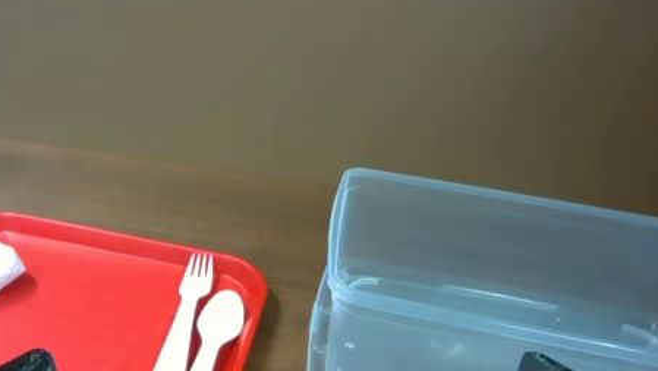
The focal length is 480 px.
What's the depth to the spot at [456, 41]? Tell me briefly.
The camera is 531 mm from the spot at [456, 41].
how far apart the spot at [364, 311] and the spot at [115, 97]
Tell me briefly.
Around 474 mm.
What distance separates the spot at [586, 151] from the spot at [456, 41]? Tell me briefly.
Somewhere around 201 mm.
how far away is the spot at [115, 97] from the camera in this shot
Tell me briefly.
Its depth is about 583 mm.
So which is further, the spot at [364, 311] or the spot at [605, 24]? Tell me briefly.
Probably the spot at [605, 24].
